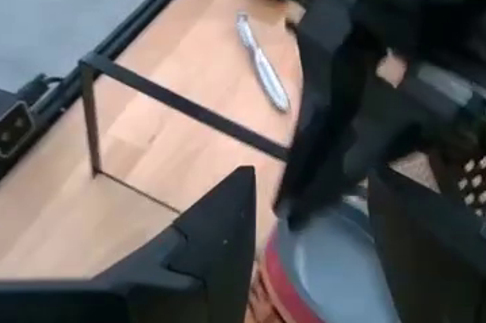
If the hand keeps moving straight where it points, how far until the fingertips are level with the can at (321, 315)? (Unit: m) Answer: 0.025
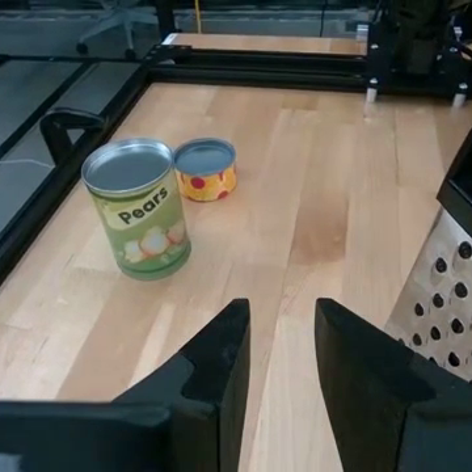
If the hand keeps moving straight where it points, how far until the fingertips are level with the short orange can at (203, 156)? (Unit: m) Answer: 0.330
